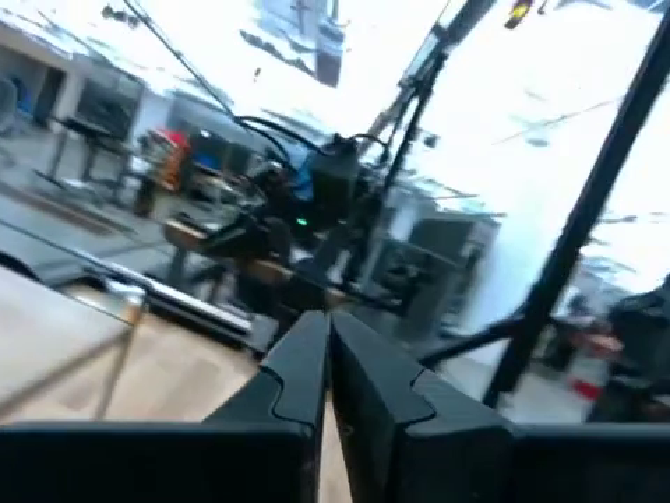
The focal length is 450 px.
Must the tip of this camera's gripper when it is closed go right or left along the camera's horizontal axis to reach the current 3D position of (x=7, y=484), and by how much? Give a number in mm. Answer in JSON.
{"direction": "left", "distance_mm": 25}

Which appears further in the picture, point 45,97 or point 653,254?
point 45,97

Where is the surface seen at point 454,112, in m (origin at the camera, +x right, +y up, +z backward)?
(1.075, 1.267, -4.234)

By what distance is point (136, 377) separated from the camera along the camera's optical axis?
0.526 meters

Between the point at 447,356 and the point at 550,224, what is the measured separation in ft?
13.152

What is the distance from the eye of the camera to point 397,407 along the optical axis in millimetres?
63

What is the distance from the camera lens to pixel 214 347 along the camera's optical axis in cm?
72.0

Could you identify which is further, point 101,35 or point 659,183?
point 101,35

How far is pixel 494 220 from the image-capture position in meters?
4.350

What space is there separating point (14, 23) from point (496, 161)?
16.576 feet

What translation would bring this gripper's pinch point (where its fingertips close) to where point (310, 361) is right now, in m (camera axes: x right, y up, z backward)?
(-0.004, 0.001, 0.034)

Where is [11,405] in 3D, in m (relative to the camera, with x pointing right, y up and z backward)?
(-0.141, -0.068, -0.183)

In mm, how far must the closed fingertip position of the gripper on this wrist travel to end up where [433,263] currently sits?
1965

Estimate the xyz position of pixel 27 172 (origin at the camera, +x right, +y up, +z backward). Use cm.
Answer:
(-337.4, 86.9, -463.7)

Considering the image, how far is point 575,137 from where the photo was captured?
425.8 centimetres

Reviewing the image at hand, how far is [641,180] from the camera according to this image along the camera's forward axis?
3.841 metres

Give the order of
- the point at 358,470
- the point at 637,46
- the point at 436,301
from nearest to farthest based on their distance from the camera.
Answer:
the point at 358,470 < the point at 436,301 < the point at 637,46

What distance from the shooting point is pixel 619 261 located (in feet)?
13.028

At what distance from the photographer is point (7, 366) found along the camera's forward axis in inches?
8.13

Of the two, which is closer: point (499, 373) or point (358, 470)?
point (358, 470)

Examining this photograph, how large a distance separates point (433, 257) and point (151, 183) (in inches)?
148.45

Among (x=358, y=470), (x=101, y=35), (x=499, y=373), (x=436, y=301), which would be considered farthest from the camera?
(x=101, y=35)

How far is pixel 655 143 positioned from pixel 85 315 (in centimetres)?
446.8

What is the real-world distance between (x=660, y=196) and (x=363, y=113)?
8.727 ft

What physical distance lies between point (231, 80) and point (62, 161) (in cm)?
205.8

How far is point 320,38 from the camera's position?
14.926ft

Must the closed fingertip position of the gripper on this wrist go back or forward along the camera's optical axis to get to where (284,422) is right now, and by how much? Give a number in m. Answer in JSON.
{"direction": "back", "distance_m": 0.053}
